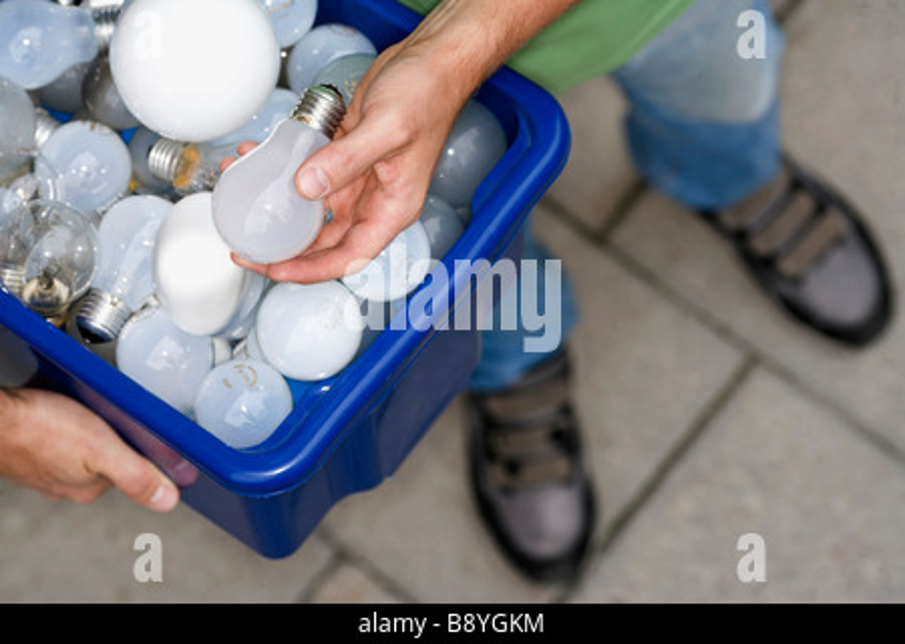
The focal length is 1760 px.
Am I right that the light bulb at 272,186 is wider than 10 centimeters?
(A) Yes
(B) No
(B)
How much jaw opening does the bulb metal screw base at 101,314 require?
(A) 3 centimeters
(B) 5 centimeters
(A)
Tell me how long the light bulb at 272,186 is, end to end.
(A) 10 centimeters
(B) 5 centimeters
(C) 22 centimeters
(A)
